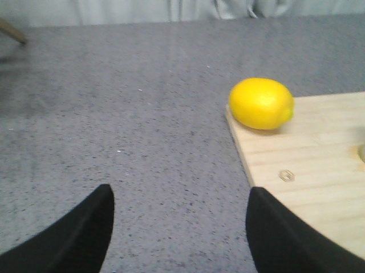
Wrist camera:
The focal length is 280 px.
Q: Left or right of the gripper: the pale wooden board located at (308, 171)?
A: Looks like right.
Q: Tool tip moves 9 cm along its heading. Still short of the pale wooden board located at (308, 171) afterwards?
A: yes
